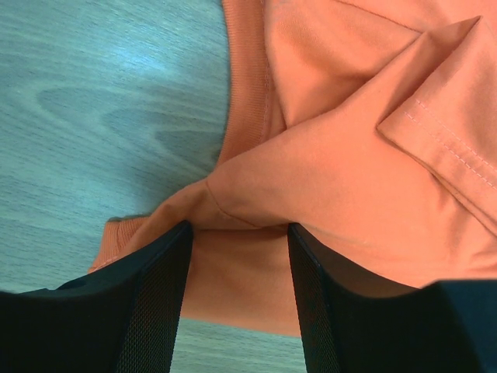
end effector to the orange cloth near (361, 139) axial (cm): 3.2
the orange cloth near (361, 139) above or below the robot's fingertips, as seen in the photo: above
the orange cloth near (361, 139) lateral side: right
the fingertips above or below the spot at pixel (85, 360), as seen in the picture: above
